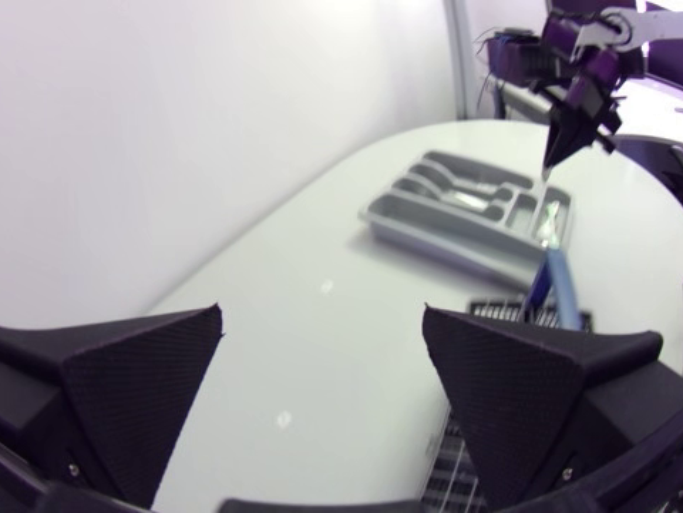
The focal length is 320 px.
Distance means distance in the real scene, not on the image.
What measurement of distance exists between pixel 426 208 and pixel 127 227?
54.1 cm

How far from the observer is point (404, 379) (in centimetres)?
38.7

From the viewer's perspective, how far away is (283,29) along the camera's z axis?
57.9cm

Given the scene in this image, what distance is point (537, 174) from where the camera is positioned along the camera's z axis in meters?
0.638

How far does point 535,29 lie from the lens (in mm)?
1344

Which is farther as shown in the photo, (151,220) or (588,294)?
(151,220)

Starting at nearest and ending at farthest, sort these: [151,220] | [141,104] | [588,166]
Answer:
[141,104]
[151,220]
[588,166]

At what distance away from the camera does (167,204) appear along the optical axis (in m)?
0.535

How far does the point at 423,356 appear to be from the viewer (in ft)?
1.327

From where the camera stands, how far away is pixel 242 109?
588mm

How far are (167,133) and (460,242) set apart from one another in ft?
1.818

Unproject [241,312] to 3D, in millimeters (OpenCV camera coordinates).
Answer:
(-168, 97, 523)

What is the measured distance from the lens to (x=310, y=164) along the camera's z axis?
2.591 ft

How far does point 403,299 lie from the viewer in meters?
0.481

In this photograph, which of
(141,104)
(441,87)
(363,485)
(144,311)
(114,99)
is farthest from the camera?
(441,87)

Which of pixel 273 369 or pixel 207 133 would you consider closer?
pixel 273 369

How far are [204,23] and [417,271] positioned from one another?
0.590 m

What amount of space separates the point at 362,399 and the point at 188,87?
0.579 metres

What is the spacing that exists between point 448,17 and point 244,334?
0.973 metres

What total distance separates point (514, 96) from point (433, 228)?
0.977 metres

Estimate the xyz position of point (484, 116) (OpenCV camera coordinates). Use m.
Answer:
(0.744, -0.699, 1.425)

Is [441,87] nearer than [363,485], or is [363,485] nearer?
[363,485]

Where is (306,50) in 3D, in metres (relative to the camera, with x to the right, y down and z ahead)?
(-0.077, -0.485, 0.649)
